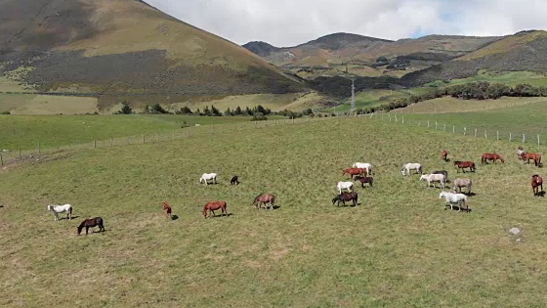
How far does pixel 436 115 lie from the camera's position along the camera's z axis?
67290 mm

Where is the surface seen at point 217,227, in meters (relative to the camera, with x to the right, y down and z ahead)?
(-3.47, 4.54, 28.67)

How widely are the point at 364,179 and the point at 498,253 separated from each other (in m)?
15.0

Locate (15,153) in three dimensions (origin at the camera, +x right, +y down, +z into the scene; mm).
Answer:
(-33841, -124, 61357)

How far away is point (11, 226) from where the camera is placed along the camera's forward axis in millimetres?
31853

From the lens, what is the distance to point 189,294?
66.9 ft

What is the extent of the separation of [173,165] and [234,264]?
2505 cm

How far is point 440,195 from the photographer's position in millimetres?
30225

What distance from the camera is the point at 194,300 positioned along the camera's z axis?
19789 millimetres

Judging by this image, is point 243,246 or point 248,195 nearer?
point 243,246

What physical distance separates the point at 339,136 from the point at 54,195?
30461 millimetres

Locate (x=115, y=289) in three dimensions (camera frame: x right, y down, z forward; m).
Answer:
(-7.25, 6.25, 21.40)

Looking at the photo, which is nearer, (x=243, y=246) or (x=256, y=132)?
(x=243, y=246)

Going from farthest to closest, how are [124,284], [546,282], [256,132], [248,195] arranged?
[256,132], [248,195], [124,284], [546,282]

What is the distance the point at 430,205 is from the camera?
2931 cm

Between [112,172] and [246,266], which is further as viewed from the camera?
[112,172]

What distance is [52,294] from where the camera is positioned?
21.3 m

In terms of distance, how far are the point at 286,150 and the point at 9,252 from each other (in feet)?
93.8

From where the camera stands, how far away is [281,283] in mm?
20600

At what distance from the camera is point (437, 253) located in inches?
859

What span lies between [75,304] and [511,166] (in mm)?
33734

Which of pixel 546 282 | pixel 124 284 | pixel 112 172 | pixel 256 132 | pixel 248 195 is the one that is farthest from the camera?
pixel 256 132

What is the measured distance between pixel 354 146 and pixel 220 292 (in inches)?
1246
